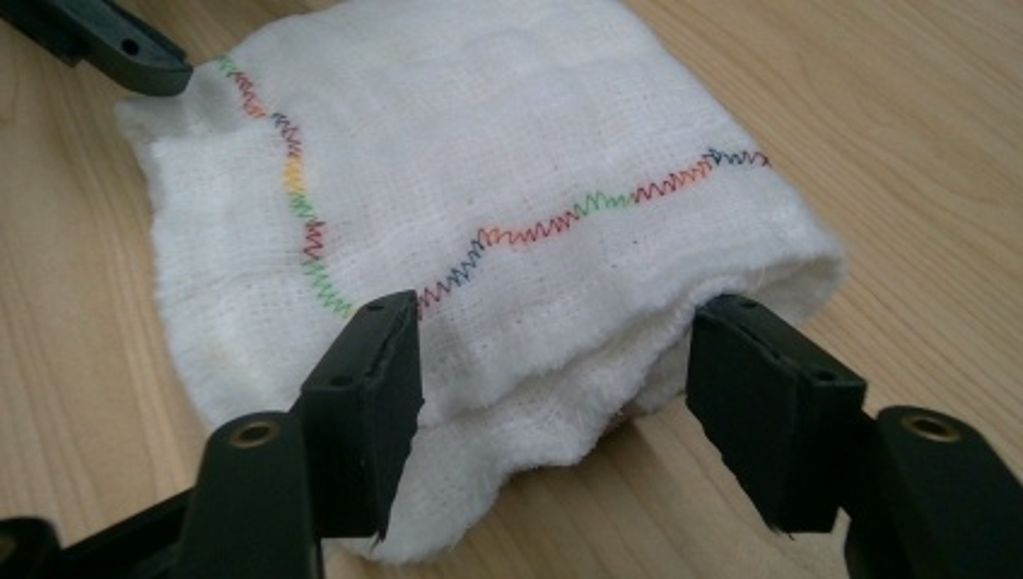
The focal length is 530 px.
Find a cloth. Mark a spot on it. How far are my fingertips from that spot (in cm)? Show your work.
Where the fingertips would meet: at (552, 319), depth ≈ 11.2 cm
Cloth: at (507, 170), depth ≈ 11.9 cm
Forward = object depth - fingertip depth = 11.9 - 11.2 = 0.7 cm
Right of the fingertips ≈ -0.9 cm
Down from the fingertips ≈ -3.3 cm
Distance = sqrt(forward^2 + right^2 + down^2) = sqrt(0.7^2 + (-0.9)^2 + (-3.3)^2) = 3.5 cm
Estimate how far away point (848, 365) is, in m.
0.131
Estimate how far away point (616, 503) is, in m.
0.115
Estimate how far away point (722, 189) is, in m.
0.107
